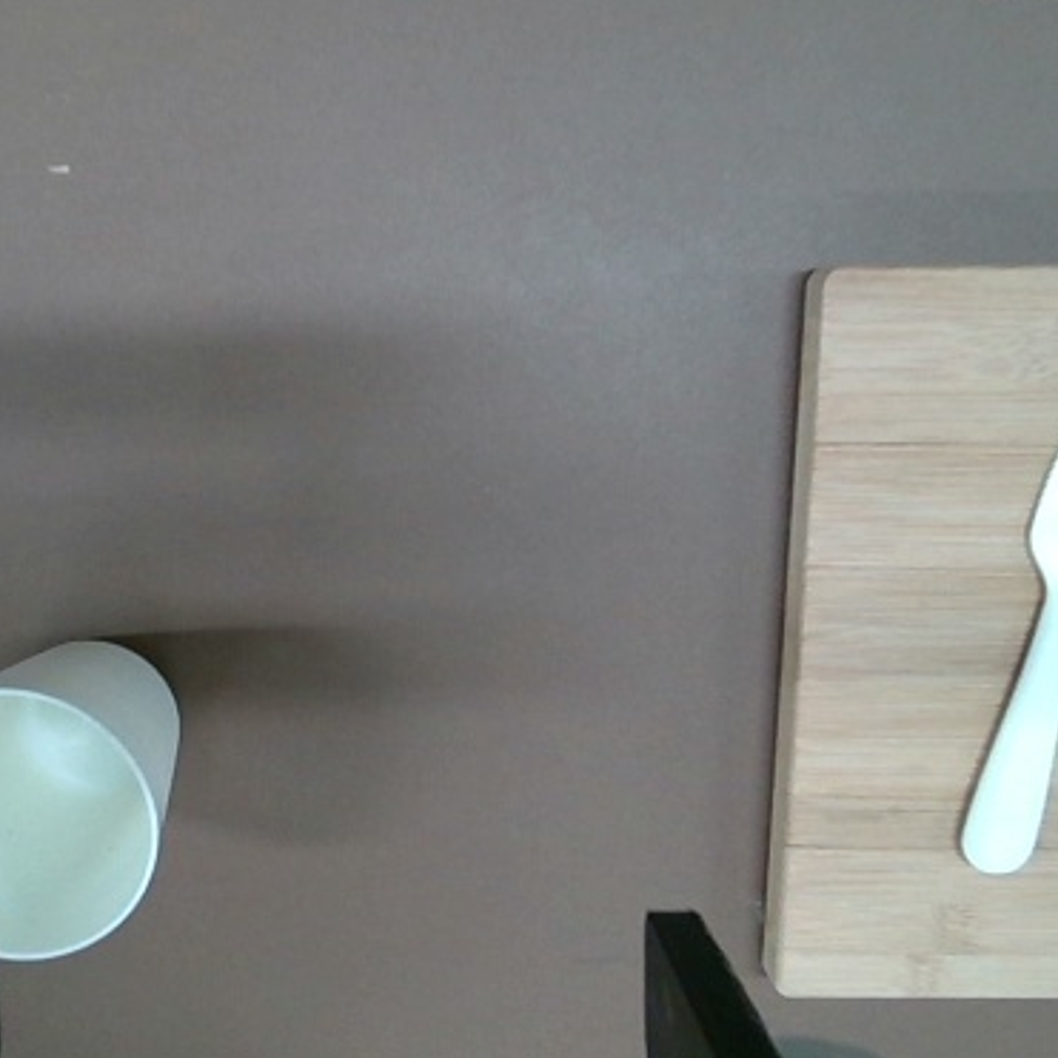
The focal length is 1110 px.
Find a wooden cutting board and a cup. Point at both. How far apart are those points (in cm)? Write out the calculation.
Wooden cutting board: at (945, 377), depth: about 32.7 cm
Cup: at (21, 797), depth: about 34.7 cm
Gap across the image: about 31.0 cm
Depth gap = 34.7 - 32.7 = 2.0 cm
Total distance = sqrt(gap across the image^2 + depth gap^2) = sqrt(31.0^2 + 2.0^2) = 31.1 cm
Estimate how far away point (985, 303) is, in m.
0.32
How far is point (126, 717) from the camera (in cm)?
30.3
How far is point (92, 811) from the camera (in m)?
0.36
